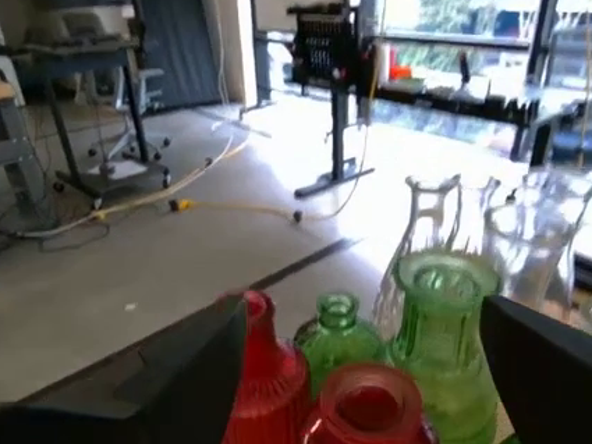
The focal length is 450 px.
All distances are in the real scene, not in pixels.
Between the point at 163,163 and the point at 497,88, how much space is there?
252.0cm

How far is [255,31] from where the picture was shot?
467.4 cm

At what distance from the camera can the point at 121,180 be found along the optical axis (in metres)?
3.08

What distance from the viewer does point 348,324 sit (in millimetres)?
280

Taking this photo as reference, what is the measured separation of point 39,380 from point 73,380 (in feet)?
0.40

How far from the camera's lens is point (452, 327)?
0.684 feet

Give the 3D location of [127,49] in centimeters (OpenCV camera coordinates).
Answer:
(-106.4, -109.3, 293.4)

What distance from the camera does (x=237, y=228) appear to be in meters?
2.65

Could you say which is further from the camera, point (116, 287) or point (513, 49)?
point (513, 49)

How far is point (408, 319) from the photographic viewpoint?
0.22m

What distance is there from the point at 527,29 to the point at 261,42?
8.404 ft

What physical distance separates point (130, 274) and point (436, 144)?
108.34 inches

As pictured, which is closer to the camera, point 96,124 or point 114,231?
point 114,231

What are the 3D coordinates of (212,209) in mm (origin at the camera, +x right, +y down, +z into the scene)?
(-525, -78, 2898)

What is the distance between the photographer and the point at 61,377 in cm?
166.8

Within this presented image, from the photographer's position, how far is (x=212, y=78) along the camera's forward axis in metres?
4.89

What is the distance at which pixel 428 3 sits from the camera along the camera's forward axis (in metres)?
3.57

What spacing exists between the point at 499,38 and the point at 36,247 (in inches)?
133.77

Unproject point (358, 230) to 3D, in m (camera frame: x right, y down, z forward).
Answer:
(0.362, 0.049, 2.577)

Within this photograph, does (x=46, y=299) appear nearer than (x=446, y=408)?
No

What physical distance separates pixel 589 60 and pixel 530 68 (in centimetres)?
51.6

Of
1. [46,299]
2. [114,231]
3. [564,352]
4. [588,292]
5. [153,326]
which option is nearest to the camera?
[564,352]

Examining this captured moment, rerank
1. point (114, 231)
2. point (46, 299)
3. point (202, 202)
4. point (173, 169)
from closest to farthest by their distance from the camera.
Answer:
point (46, 299) → point (114, 231) → point (202, 202) → point (173, 169)
